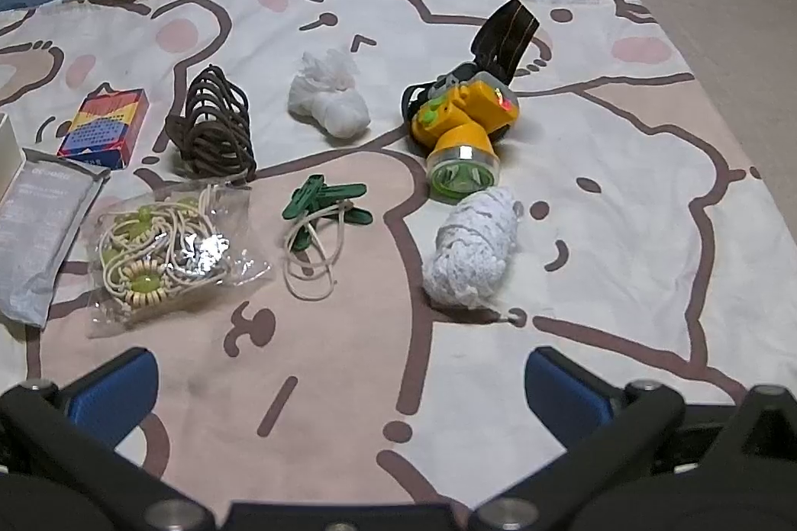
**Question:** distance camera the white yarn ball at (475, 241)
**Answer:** Roughly 306 millimetres.

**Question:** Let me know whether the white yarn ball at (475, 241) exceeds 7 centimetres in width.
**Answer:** no

